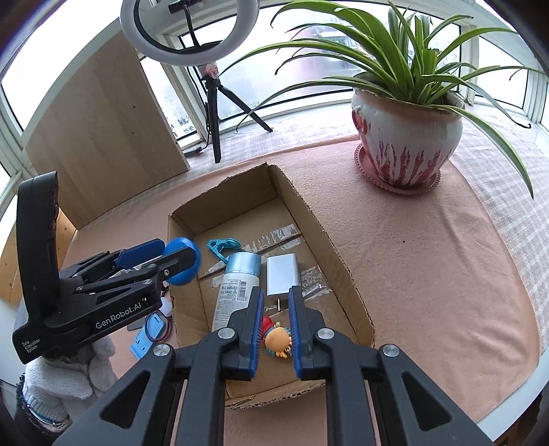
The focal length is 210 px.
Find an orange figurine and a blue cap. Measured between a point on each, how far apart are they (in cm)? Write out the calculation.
Orange figurine: pixel (277, 338), depth ~ 19.4 cm
Blue cap: pixel (241, 262), depth ~ 24.6 cm
Offset in the image plane ~ 8.2 cm
Depth offset = 24.6 - 19.4 = 5.2 cm
Total distance = sqrt(offset in the image plane**2 + depth offset**2) = sqrt(8.2**2 + 5.2**2) = 9.7 cm
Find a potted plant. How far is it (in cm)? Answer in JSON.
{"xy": [407, 110], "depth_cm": 16.2}
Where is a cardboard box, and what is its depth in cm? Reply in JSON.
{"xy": [256, 206], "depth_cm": 32.4}
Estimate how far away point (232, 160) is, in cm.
43.3
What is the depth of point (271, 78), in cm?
43.8
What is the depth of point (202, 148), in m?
0.50
